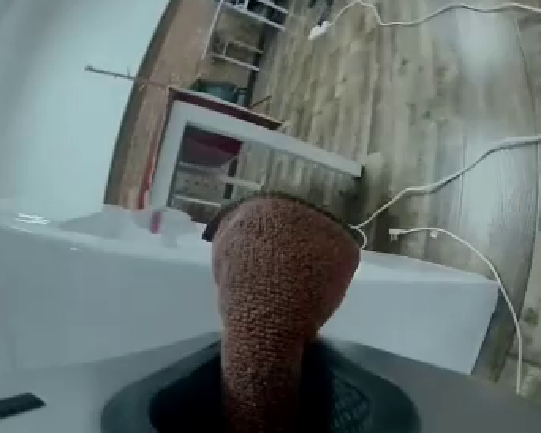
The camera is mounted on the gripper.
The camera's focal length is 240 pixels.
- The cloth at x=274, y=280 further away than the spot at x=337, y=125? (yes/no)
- no
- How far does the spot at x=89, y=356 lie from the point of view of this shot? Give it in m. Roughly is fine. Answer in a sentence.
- From the lens, the spot at x=89, y=356 is about 0.14 m away.
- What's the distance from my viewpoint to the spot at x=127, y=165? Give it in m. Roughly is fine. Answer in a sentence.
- The camera sees the spot at x=127, y=165 at a depth of 2.36 m.
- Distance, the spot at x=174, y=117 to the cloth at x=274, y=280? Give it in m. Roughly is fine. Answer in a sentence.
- Going straight from the spot at x=174, y=117 to the cloth at x=274, y=280 covers 0.69 m.
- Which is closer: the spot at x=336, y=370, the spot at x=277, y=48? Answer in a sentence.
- In the comparison between the spot at x=336, y=370 and the spot at x=277, y=48, the closer to the camera is the spot at x=336, y=370.
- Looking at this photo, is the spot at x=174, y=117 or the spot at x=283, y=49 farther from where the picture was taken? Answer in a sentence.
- Seen from the camera, of the spot at x=174, y=117 and the spot at x=283, y=49 the further one is the spot at x=283, y=49.
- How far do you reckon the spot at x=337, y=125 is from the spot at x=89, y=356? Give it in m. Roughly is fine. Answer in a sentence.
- distance from the spot at x=337, y=125 to the spot at x=89, y=356 is roughly 1.24 m
